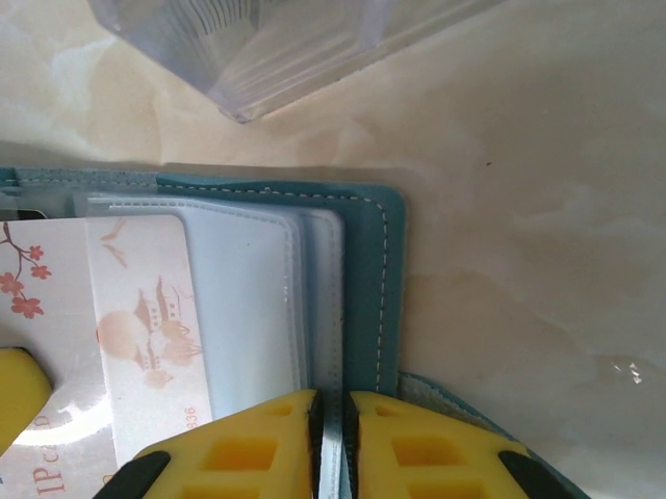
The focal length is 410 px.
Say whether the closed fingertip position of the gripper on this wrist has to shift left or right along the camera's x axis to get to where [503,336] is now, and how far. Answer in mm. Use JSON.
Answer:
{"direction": "right", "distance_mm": 33}

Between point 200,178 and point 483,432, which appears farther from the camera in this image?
point 200,178

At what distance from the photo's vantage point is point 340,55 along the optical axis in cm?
7.5

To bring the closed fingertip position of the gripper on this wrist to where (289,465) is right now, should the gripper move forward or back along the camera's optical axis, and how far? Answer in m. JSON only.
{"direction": "back", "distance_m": 0.033}

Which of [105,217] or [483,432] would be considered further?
[105,217]

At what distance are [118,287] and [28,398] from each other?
35 mm

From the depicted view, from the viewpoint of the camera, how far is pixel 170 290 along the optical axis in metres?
0.095

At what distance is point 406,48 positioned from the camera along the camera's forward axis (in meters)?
0.071

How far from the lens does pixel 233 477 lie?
5.8 centimetres

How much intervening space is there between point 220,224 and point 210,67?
0.033 m

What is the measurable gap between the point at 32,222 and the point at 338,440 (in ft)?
0.283

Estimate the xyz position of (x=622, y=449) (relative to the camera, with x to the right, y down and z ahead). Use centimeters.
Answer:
(5.7, 3.8, 7.9)

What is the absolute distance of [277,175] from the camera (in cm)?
8.6

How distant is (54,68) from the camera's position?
9.7 cm

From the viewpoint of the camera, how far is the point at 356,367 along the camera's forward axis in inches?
3.49

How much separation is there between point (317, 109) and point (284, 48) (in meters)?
0.013

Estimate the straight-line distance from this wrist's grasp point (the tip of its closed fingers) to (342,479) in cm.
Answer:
1.9

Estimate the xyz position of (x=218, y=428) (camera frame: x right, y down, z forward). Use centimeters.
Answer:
(-2.0, 3.0, 7.1)

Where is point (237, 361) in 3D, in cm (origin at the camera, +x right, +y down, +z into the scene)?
(-2.2, 2.5, 9.5)

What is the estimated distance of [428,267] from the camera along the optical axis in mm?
82

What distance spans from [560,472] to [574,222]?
53mm

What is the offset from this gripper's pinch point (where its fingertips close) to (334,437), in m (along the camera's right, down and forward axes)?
(0.000, 0.008, 0.002)

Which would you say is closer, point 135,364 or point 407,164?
point 407,164

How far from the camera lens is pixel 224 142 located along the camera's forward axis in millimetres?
88

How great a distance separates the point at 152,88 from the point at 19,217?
0.169ft
